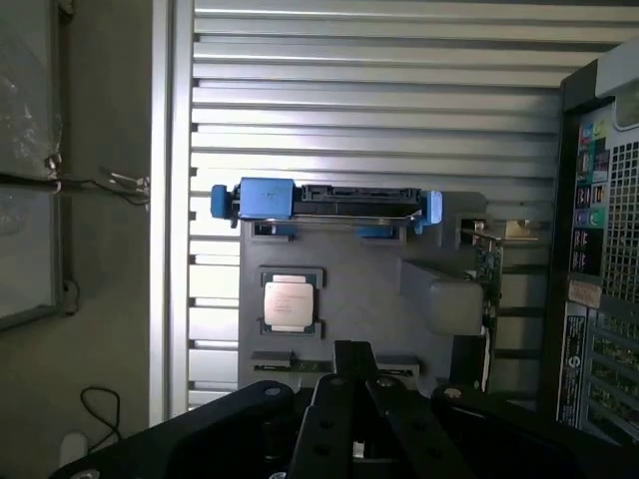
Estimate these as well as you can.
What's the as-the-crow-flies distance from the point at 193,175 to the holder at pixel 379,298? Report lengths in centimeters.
They're about 20.5 cm apart.
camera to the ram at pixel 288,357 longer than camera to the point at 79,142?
No.
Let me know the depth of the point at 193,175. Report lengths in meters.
0.362 m.
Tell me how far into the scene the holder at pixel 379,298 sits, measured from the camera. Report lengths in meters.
Close to 0.351 m.
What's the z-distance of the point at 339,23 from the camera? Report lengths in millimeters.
Around 351 mm.
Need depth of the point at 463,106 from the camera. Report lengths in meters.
Looks like 0.350 m.
